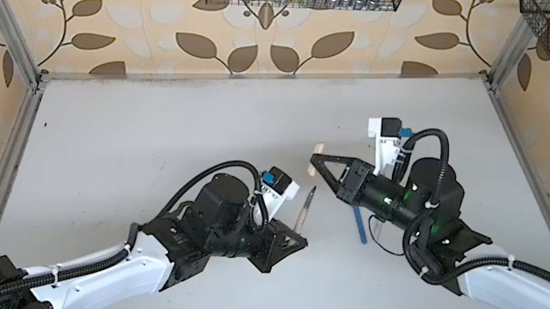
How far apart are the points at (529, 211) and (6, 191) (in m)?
1.097
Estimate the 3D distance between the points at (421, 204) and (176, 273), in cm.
32.4
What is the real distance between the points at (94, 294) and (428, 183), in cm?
42.6
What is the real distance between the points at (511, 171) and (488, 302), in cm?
58.8
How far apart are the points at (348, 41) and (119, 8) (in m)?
0.546
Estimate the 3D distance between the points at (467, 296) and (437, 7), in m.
0.711
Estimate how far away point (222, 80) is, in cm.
123.5
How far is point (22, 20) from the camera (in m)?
1.138
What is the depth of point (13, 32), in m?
1.139
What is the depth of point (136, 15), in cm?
111.4
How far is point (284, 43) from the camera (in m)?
1.184
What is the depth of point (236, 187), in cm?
66.2
